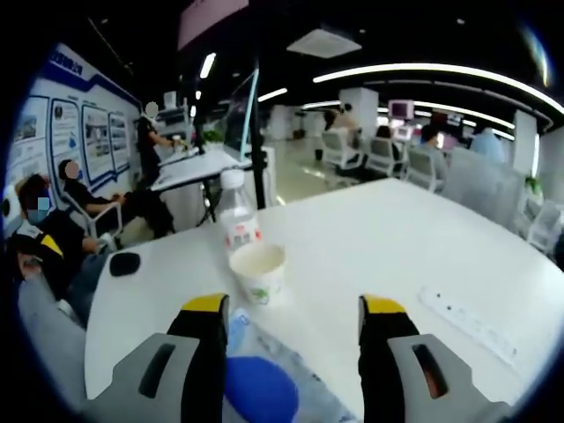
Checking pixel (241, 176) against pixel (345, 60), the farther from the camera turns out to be pixel (345, 60).
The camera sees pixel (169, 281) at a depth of 0.283 m.
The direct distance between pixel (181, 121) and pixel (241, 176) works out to 4.633 m.
